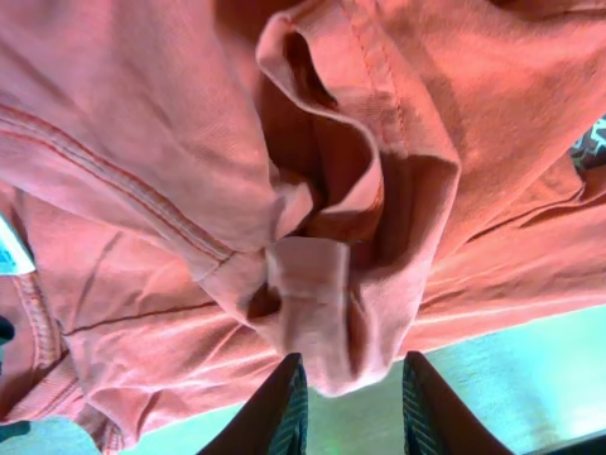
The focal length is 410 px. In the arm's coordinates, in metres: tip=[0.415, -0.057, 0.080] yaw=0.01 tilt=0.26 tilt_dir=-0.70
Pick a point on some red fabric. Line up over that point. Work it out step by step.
Red fabric: pixel (288, 164)
Spot straight below the gripper: (331, 265)
Gap right in the image ≈ -0.010 m
Gap up in the image ≈ 0.021 m
Image right, in the arm's axes = (cos(yaw), sin(yaw)) = (cos(0.01), sin(0.01)) = (1.000, 0.010)
Image up, in the arm's axes = (-sin(yaw), cos(yaw)) = (-0.010, 1.000)
Move = gap right * image right + gap up * image up = -0.010 * (1.000, 0.010) + 0.021 * (-0.010, 1.000) = (-0.010, 0.021) m
New position = tip + move = (0.415, -0.057) + (-0.010, 0.021) = (0.405, -0.036) m
Length of the move = sqrt((-0.010)^2 + 0.021^2) = 0.023 m
Lined up already (within 0.02 m)? 0.023 >= 0.02, so no
